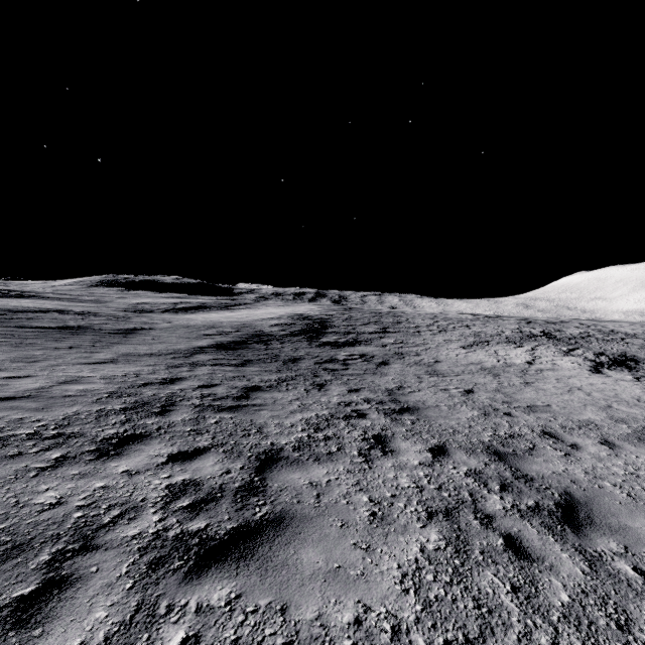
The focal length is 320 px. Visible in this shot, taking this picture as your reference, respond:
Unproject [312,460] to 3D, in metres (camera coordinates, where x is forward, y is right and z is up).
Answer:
(4.85, -0.14, -2.07)

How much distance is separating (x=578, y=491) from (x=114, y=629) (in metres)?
5.77

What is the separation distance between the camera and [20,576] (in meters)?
2.37

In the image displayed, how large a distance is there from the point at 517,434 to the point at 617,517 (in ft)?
9.51

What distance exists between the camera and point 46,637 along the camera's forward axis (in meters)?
1.98

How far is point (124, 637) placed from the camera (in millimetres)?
2029

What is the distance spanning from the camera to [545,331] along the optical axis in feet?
97.3

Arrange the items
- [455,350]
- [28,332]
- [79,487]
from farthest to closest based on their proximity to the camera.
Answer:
[455,350] → [28,332] → [79,487]

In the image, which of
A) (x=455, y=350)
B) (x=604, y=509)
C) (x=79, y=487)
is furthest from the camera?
(x=455, y=350)

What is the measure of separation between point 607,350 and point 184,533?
2793 cm

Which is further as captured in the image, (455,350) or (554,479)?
(455,350)

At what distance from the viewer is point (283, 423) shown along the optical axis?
20.7 ft

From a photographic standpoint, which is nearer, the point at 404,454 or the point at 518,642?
the point at 518,642

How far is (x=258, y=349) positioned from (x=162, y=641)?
44.7 feet

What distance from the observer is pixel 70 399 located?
6.27 metres

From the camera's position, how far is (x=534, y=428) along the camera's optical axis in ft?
24.4

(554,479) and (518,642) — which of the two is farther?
(554,479)

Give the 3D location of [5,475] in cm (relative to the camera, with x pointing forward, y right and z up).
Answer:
(359, -353, -170)

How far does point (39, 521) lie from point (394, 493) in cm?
371

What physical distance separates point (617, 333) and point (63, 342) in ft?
135

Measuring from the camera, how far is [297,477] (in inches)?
169

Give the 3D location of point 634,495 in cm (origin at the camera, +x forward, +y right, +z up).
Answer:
(476, 461, -255)

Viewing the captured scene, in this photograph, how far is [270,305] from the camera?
144 ft
